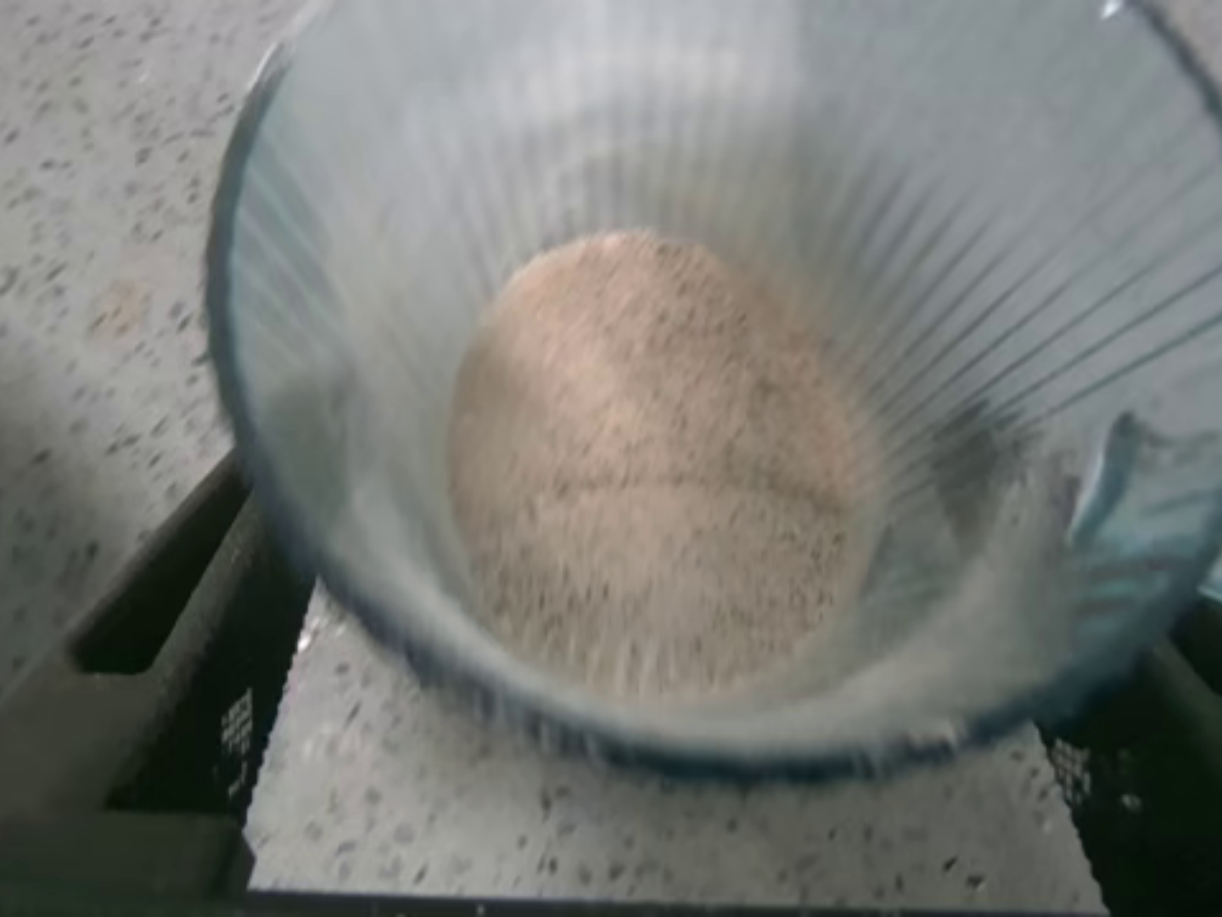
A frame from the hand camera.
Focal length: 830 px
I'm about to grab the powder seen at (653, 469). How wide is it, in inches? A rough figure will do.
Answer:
3 in
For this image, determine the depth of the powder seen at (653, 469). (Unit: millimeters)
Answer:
168 mm
